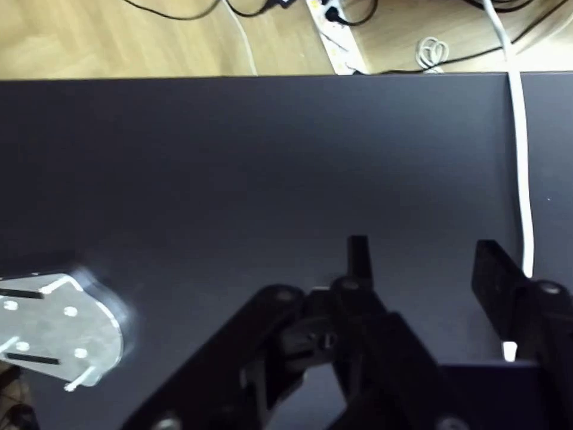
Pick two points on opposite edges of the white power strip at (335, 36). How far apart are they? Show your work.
Actual size: about 8.3 cm
Edges: (322, 42), (350, 30)
Size in pixels = sqrt((350 - 322)^2 + (42 - 30)^2) = 30 px
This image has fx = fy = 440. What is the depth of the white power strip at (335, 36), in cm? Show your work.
Distance = focal length * actual size / size in pixels = 440 * 8.3 / 30 = 121.7 cm
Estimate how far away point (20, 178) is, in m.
0.592
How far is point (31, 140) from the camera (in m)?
0.568
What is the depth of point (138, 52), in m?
1.384
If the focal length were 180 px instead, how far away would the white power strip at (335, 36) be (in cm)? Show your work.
Distance = focal length * actual size / size in pixels = 180 * 8.3 / 30 = 49.8 cm
